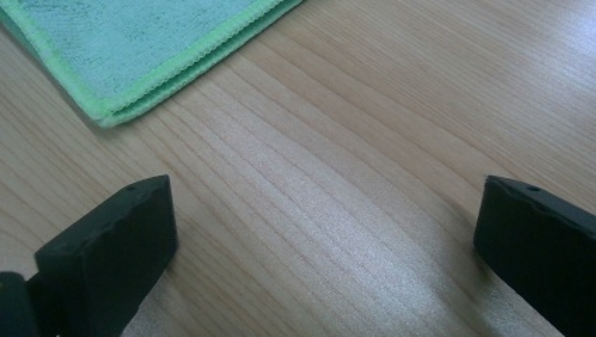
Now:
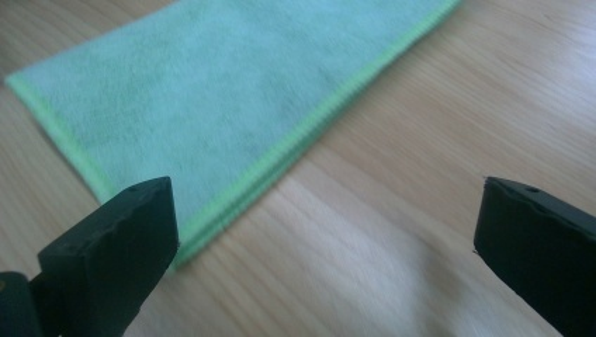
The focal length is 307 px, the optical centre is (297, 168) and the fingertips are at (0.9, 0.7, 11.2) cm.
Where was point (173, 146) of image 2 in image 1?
[124, 20]
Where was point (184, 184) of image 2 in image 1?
[132, 51]
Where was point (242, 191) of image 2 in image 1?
[191, 61]
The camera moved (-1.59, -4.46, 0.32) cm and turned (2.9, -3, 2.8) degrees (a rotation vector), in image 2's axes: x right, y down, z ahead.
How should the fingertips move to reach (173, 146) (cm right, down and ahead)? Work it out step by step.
Same point in image 1: (124, 20)
Lens distortion: small
Without the rotation = (124, 20) rotated by (-2.9, 3, -2.8) degrees = (142, 50)
Disparity in y = 50 - 146 = -96 px
Pixels from centre = 50 - 168 = -118 px
Depth = (focal length * move down - pixels from centre * move ahead) / disparity = (307 * (-4.46) - (-118) * 0.32) / (-96) = (-1369.22 - (-37.76)) / (-96) = -1331.46 / (-96) = 13.9 cm
Right of the camera = (x - centre x) * depth / focal length = (173 - 297) * 13.9 / 307 = -5.6 cm
Down from the camera = (y - centre y) * depth / focal length = (146 - 168) * 13.9 / 307 = -1.0 cm
Offset = (right, down, depth) - fingertips = (-5.6, -1.0, 13.9) - (0.9, 0.7, 11.2) = (-6.5, -1.7, 2.7) cm
Between the fingers? no
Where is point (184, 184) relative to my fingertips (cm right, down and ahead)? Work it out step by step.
Same point in image 1: (132, 51)
Lens distortion: small
Without the rotation = (132, 51) rotated by (-2.9, 3, -2.8) degrees = (150, 79)
Disparity in y = 79 - 184 = -105 px
Pixels from centre = 79 - 168 = -89 px
Depth = (focal length * move down - pixels from centre * move ahead) / disparity = (307 * (-4.46) - (-89) * 0.32) / (-105) = (-1369.22 - (-28.48)) / (-105) = -1340.74 / (-105) = 12.8 cm
Right of the camera = (x - centre x) * depth / focal length = (184 - 297) * 12.8 / 307 = -4.7 cm
Down from the camera = (y - centre y) * depth / focal length = (184 - 168) * 12.8 / 307 = 0.7 cm
Offset = (right, down, depth) - fingertips = (-4.7, 0.7, 12.8) - (0.9, 0.7, 11.2) = (-5.6, 0.0, 1.6) cm
Between the fingers? no
